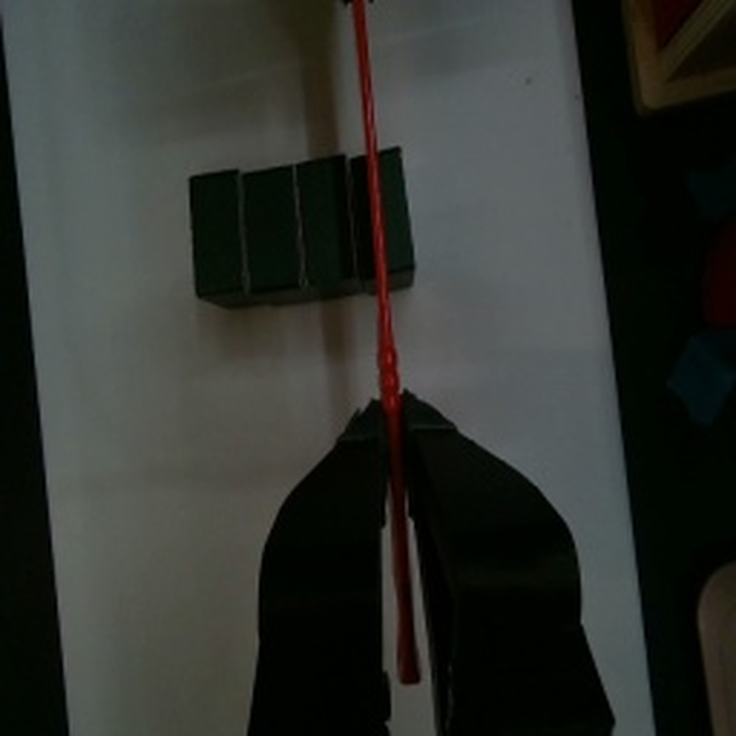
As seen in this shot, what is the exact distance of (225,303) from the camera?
200mm

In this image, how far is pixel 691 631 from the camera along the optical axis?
0.20m

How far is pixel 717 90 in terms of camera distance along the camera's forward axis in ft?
0.60

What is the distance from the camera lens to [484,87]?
217 millimetres

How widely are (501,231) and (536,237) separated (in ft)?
0.05

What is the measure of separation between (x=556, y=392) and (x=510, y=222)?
0.210 feet

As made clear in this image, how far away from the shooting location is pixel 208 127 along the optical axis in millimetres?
228

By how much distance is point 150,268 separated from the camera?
0.749 ft

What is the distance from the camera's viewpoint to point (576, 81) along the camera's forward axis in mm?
213

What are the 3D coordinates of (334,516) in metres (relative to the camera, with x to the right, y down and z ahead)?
(-0.006, 0.020, 0.080)

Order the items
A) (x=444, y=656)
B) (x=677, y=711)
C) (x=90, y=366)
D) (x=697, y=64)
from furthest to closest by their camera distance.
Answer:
(x=90, y=366) > (x=677, y=711) > (x=697, y=64) > (x=444, y=656)

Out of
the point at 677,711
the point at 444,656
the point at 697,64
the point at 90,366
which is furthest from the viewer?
the point at 90,366

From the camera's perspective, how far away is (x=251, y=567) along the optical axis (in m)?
0.22

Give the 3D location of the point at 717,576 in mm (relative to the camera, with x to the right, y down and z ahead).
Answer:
(154, 69, 198)

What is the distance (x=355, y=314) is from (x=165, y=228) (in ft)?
0.34

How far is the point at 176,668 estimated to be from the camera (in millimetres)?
220

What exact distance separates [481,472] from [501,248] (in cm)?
14.3

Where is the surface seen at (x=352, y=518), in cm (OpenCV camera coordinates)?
(-0.3, 2.0, 8.0)

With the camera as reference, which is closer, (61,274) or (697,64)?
(697,64)

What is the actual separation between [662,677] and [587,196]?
168 millimetres

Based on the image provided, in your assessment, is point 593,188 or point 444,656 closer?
point 444,656

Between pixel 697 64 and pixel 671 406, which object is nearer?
pixel 697 64

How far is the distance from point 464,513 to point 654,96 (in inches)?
7.19
